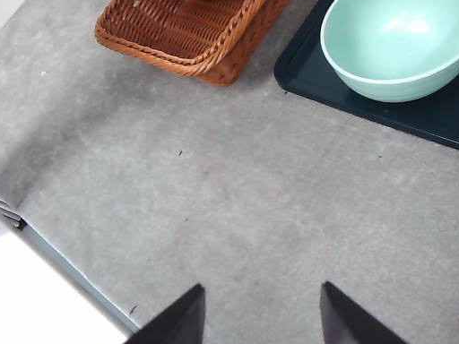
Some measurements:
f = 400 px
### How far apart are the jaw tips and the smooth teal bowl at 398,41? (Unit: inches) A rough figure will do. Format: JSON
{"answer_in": 12}

